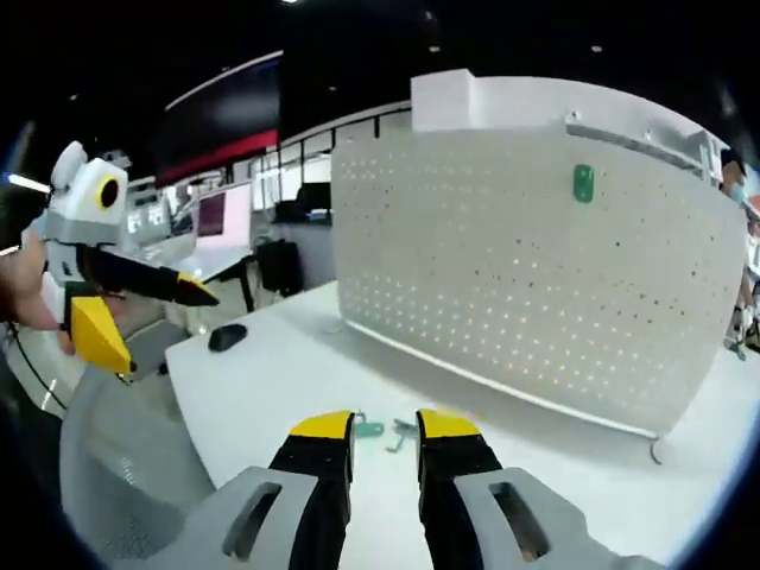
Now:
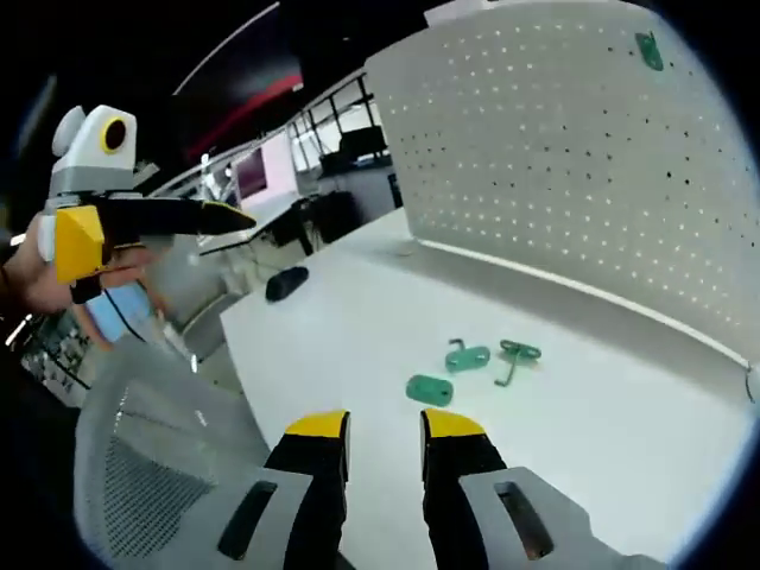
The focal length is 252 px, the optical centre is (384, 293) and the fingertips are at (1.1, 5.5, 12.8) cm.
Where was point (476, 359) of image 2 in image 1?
[374, 430]
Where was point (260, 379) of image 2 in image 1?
[203, 419]
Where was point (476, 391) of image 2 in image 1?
[371, 454]
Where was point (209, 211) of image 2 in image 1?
[182, 285]
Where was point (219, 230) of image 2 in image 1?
[188, 301]
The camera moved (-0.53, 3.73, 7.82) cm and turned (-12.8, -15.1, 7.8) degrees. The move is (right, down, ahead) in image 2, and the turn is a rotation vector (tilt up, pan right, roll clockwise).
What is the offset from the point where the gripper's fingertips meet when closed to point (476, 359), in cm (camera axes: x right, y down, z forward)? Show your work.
Match in image 1: (374, 430)
Lens distortion: too large to triangulate
Estimated depth ≈ 22.0 cm
Right of the camera ≈ 8.7 cm
Down from the camera ≈ 6.1 cm
Offset = (right, down, depth) − fingertips = (8.7, 6.1, 22.0) − (1.1, 5.5, 12.8) = (7.6, 0.6, 9.2) cm
Between the fingers? no
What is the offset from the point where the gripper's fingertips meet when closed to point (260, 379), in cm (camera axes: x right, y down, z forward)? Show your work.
Match in image 1: (203, 419)
Lens distortion: too large to triangulate
Estimated depth ≈ 28.1 cm
Right of the camera ≈ -15.8 cm
Down from the camera ≈ 10.9 cm
Offset = (right, down, depth) − fingertips = (-15.8, 10.9, 28.1) − (1.1, 5.5, 12.8) = (-16.9, 5.4, 15.3) cm
Between the fingers? no
